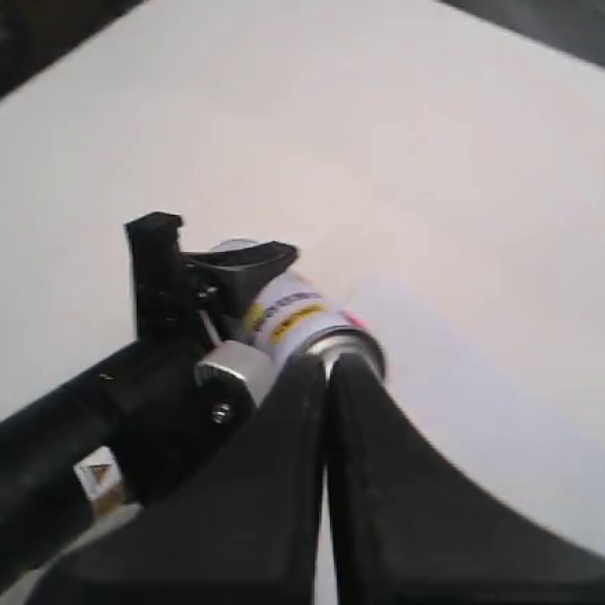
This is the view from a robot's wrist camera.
### State the lateral offset of the can seen at column 289, row 320 with respect to the gripper tips. (Unit: inches)
0.5 inches to the left

### Tell me whether the jaws would still fall short of the can seen at column 289, row 320 once pushed 20 inches along their axis.
no

